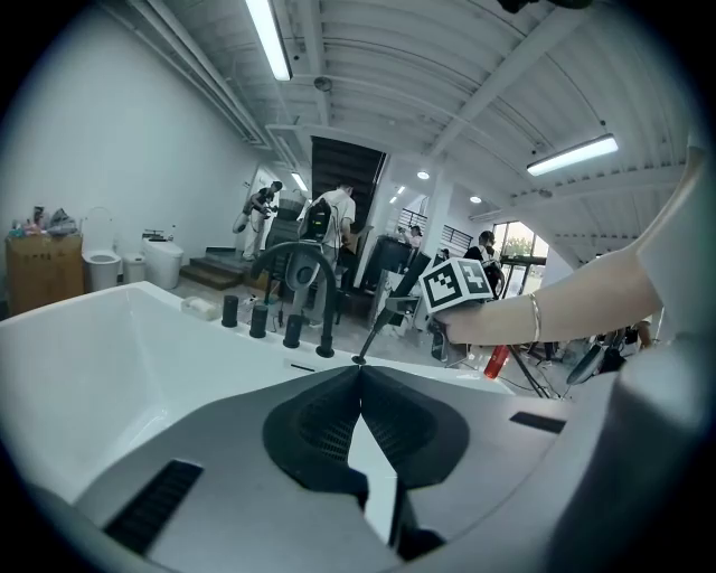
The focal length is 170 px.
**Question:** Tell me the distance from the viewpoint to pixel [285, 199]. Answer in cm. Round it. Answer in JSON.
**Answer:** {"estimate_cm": 259}

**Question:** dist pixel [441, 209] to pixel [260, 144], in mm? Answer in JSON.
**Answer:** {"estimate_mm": 4155}

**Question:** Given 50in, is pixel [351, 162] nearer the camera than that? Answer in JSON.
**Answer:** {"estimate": false}

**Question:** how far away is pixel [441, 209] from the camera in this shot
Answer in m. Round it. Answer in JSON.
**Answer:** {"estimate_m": 2.77}

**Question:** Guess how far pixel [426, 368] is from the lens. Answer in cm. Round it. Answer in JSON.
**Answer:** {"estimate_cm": 61}

